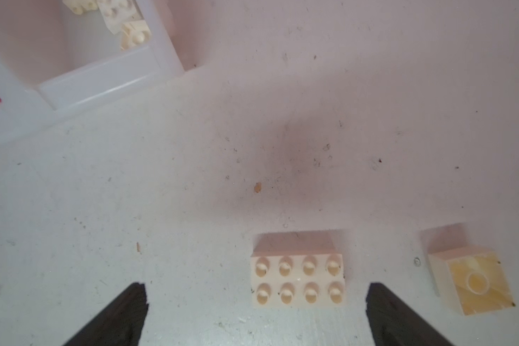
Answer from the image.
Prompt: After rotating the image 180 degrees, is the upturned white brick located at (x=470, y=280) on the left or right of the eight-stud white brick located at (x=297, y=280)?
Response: left

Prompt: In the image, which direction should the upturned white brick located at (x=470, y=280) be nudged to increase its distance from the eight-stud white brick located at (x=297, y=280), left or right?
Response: right

